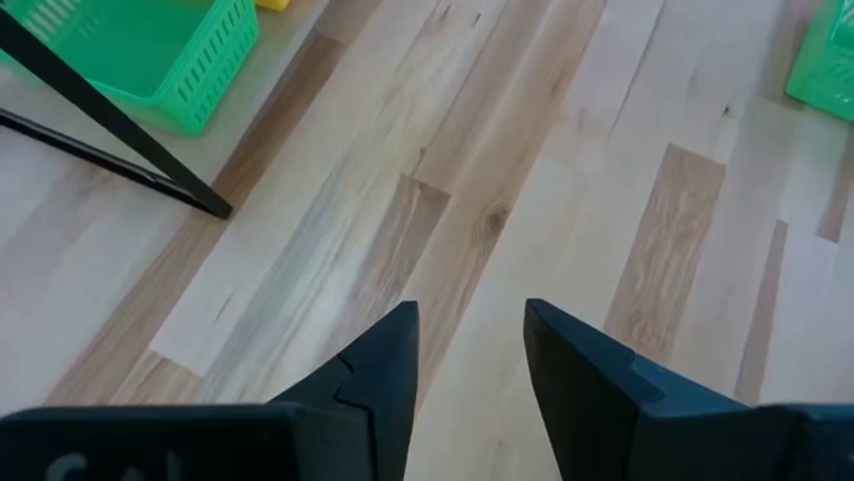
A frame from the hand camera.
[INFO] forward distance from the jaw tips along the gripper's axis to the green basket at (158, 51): 24.6 centimetres
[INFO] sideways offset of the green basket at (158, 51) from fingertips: 21.2 centimetres to the left
